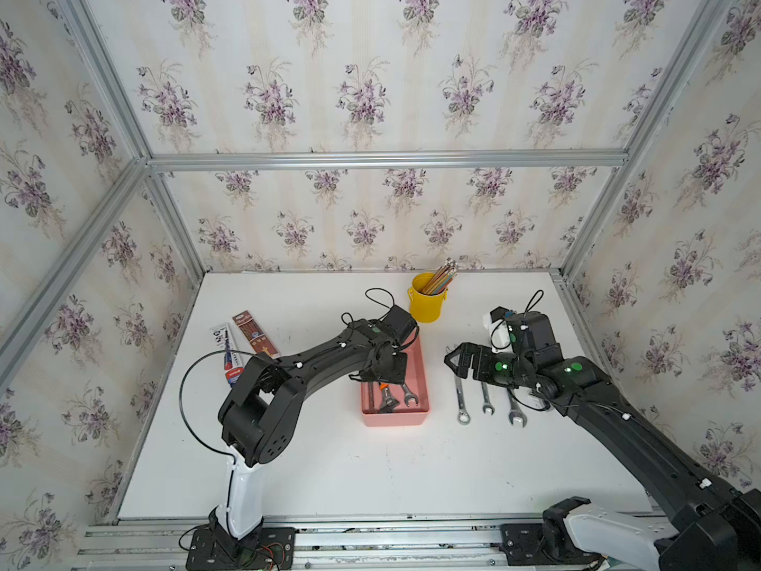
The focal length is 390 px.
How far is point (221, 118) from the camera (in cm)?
90.6
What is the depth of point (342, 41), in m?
0.797
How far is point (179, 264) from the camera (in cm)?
116.6
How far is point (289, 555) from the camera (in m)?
0.733
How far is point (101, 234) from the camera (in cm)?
76.5
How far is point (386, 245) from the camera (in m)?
1.201
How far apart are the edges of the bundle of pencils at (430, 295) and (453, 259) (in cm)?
11.3
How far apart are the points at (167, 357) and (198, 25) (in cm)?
78.6
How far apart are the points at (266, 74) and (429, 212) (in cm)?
53.6
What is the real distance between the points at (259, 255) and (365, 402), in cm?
58.7
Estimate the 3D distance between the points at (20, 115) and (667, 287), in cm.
130.9
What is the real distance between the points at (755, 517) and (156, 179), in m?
1.221
